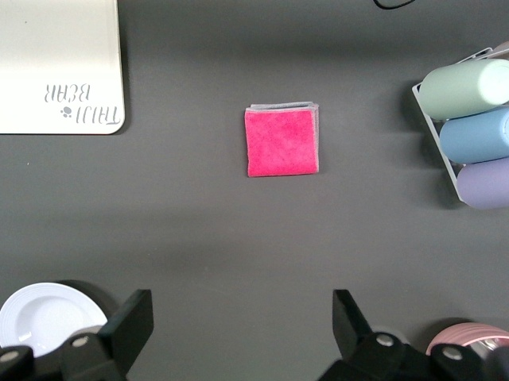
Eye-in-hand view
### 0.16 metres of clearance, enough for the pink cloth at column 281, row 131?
Yes

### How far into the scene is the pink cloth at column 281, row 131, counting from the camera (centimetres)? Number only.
51.7

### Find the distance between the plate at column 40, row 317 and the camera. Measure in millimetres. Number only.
609

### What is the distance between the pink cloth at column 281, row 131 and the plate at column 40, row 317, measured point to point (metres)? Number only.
0.599

